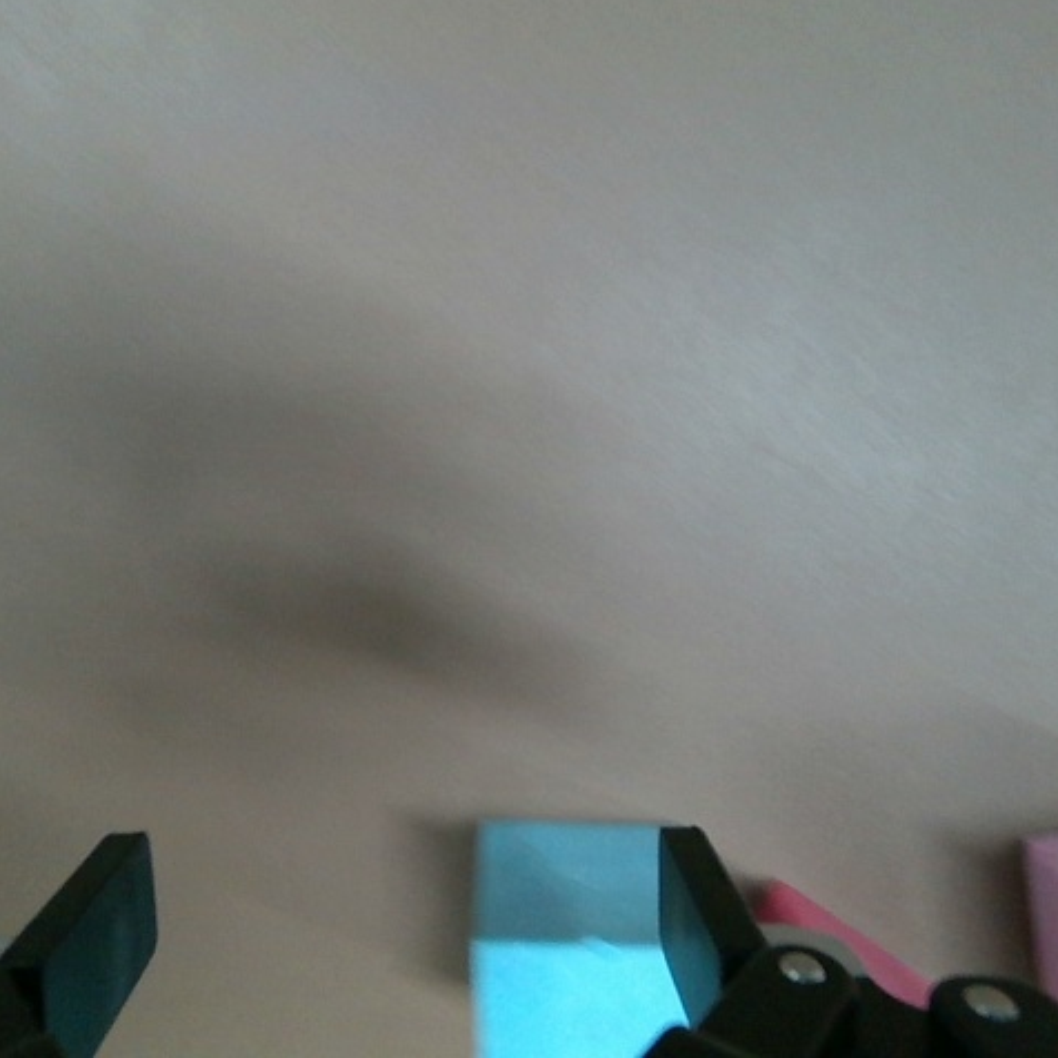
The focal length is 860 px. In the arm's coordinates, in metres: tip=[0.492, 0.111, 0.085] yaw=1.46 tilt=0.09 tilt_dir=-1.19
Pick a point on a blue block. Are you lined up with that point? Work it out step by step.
Blue block: at (570, 936)
Where the gripper would land: (449, 685)
Gap right in the picture ≈ 0.033 m
Gap up in the picture ≈ -0.045 m
Picture right, in the arm's axes = (cos(yaw), sin(yaw)) = (cos(1.46), sin(1.46)) = (0.111, 0.994)
Picture up, in the arm's axes = (-sin(yaw), cos(yaw)) = (-0.994, 0.111)
Move = gap right * picture right + gap up * picture up = 0.033 * (0.111, 0.994) + (-0.045) * (-0.994, 0.111) = (0.048, 0.028) m
New position = tip + move = (0.492, 0.111) + (0.048, 0.028) = (0.540, 0.139) m
Length of the move = sqrt(0.048^2 + 0.028^2) = 0.056 m
Lined up (within 0.02 m)? 0.056 >= 0.02, so no
